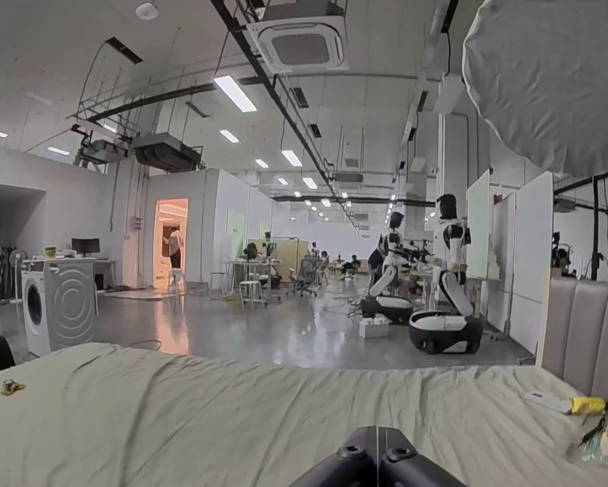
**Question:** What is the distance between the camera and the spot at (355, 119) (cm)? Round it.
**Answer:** About 729 cm

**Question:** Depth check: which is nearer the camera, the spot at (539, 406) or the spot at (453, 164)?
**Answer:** The spot at (539, 406)

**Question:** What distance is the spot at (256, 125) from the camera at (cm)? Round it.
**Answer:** About 765 cm

